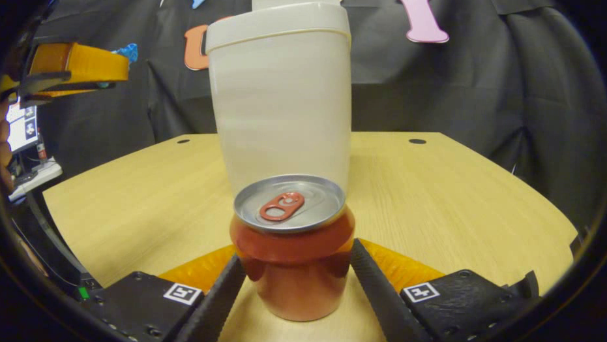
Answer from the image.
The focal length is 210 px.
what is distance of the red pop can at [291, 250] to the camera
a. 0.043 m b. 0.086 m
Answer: b
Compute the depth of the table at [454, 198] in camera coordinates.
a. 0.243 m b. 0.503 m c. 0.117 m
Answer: a
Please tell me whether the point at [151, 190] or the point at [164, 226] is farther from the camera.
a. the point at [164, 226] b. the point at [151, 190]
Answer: b
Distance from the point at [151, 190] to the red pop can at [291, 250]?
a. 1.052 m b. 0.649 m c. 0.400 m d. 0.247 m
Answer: c
